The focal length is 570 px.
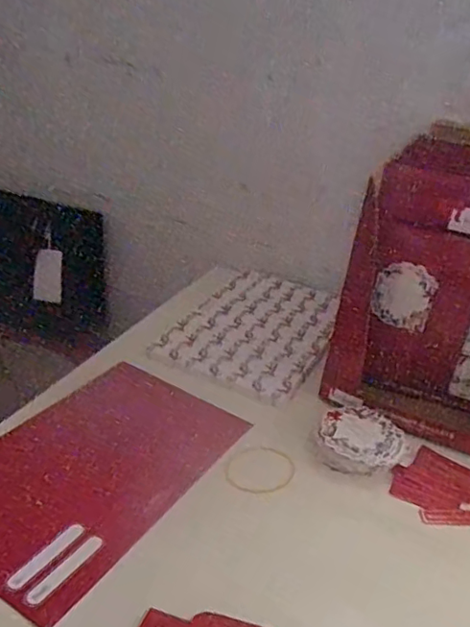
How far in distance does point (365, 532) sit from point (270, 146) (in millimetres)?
534

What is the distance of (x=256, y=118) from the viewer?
2.565 feet

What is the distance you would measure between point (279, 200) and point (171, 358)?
312 mm

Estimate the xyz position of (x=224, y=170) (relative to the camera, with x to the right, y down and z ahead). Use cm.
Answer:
(-1.3, -19.8, 80.0)

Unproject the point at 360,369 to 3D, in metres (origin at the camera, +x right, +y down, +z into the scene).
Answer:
(0.129, 0.057, 0.583)

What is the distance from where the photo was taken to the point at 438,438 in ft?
1.81

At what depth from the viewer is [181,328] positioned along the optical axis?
0.69 metres

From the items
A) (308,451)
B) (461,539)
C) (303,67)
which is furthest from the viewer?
(303,67)

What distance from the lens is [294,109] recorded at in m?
0.77

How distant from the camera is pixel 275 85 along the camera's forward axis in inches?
30.48

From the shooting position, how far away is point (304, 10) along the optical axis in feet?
2.37

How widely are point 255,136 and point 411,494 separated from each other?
1.682 ft

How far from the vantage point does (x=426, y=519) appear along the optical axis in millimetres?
473

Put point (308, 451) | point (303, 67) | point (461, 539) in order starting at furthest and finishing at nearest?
point (303, 67) > point (308, 451) > point (461, 539)

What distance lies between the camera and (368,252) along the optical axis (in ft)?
1.84

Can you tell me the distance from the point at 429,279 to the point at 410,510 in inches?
8.45

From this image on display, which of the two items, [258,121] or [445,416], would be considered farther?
[258,121]

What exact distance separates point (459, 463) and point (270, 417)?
0.19 metres

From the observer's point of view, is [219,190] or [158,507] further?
[219,190]

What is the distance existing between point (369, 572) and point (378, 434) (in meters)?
0.13

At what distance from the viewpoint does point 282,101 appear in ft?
2.55

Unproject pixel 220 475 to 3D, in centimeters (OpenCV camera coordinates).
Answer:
(-1.3, 14.2, 49.4)

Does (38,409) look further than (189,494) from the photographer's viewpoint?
Yes
